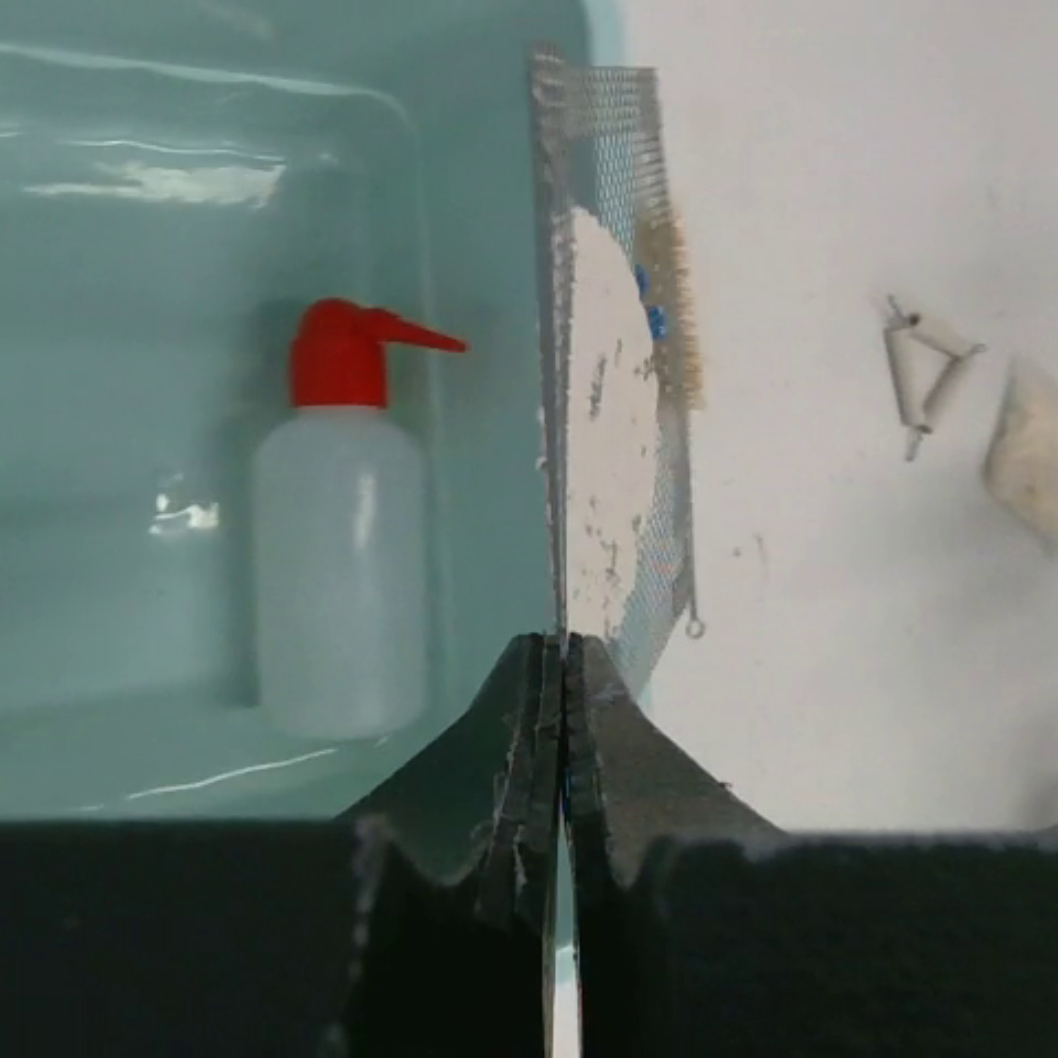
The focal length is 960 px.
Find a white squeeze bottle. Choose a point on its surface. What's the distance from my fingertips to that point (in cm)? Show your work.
Where the fingertips would meet: at (566, 657), depth ≈ 14.9 cm
White squeeze bottle: at (338, 468), depth ≈ 32.3 cm
Forward = object depth - fingertip depth = 32.3 - 14.9 = 17.4 cm
Right of the fingertips ≈ -7.9 cm
Down from the fingertips ≈ -4.2 cm
Distance = √(forward² + right² + down²) = √(17.4² + (-7.9)² + (-4.2)²) = 19.6 cm
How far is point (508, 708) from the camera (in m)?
0.107
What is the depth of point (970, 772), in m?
0.596
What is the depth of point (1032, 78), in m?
0.570
